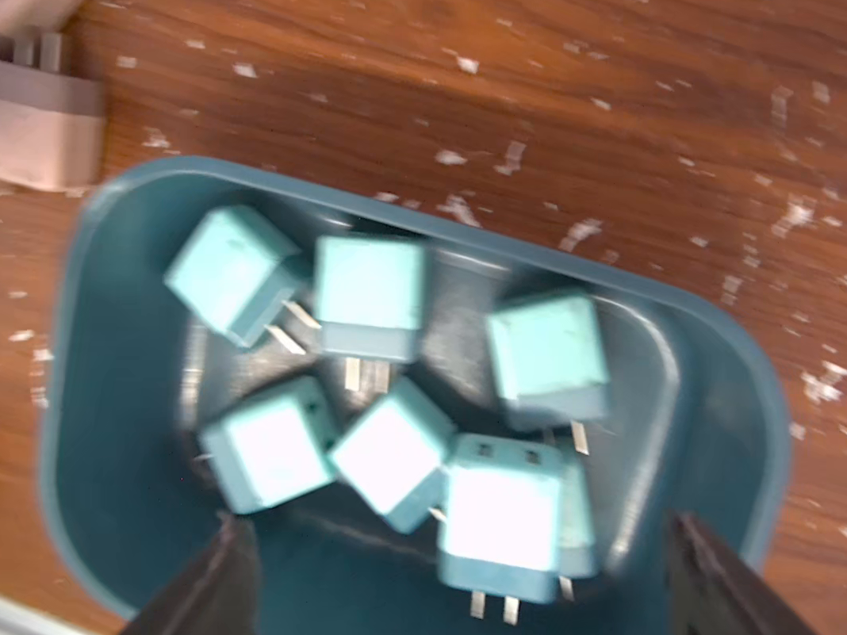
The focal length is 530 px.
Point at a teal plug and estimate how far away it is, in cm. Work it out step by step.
Location: (270, 441)
Opposite edges: (214, 472), (335, 420)
Size in pixels = √((335 − 214)² + (472 − 420)²) = 132 px
Real size ≈ 5.3 cm
Depth = focal length × real size / size in pixels = 530 × 5.3 / 132 = 21.3 cm
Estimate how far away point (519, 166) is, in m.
0.224
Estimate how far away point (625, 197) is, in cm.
22.1
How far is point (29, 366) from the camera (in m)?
0.267
